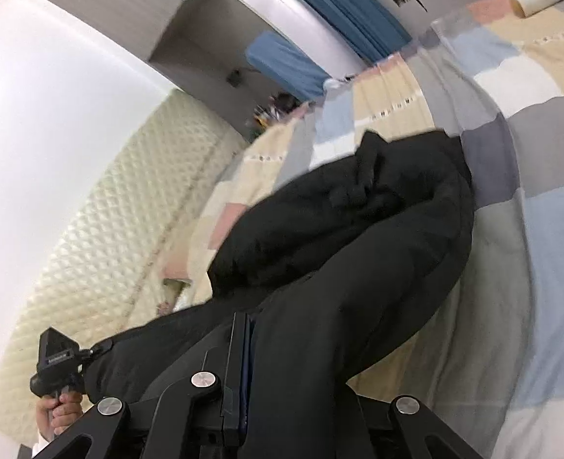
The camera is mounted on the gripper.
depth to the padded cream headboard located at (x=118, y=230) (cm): 102.6
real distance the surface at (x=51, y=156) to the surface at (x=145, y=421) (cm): 134.5
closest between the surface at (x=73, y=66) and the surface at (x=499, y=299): surface at (x=499, y=299)
